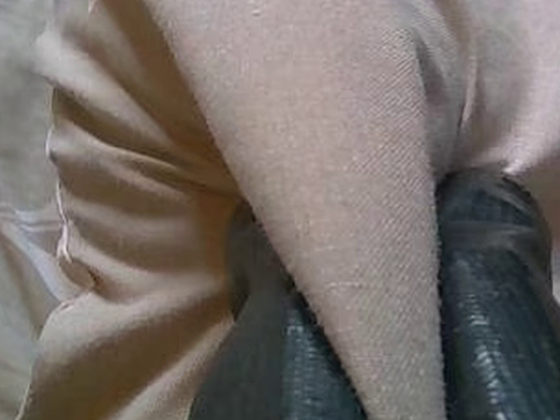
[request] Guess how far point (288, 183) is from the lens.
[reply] 7 cm
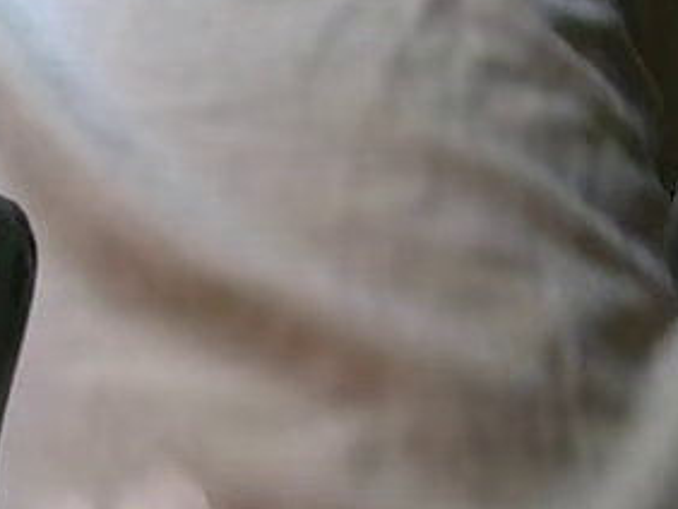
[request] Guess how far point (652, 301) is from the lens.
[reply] 20 cm
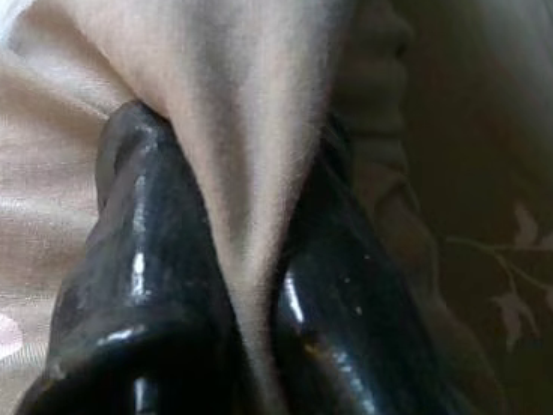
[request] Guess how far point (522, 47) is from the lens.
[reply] 37 cm
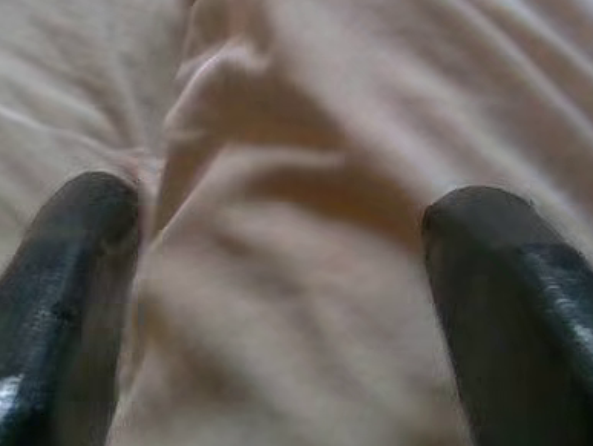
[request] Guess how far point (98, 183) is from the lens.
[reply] 10 cm
